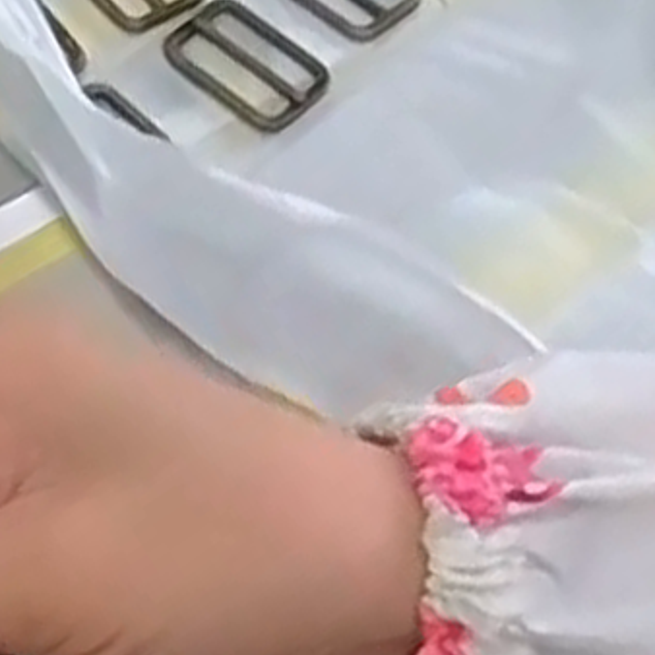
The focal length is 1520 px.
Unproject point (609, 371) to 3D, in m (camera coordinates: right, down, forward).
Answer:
(0.051, 0.008, 0.285)

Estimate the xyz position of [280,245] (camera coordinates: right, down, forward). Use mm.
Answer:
(-11, -19, 340)

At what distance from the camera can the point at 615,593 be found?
0.24 meters

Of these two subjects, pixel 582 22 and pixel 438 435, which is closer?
pixel 438 435

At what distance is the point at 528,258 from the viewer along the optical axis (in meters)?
0.40

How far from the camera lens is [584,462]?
0.811ft

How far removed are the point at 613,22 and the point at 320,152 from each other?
102 millimetres

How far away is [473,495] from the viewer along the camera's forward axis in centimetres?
23.9

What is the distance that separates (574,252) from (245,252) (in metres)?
0.10

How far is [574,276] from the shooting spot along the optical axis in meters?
0.40

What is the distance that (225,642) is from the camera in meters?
0.23

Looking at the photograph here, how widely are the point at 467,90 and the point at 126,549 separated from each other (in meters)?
0.23

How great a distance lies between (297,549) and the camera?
0.23m

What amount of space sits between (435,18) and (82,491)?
25.2cm

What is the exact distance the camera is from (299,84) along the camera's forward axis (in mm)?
418

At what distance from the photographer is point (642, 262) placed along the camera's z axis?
40.2cm

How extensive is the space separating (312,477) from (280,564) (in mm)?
14

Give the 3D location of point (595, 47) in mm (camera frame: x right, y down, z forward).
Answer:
(77, -81, 438)

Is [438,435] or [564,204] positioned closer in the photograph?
[438,435]

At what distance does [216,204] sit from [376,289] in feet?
0.13
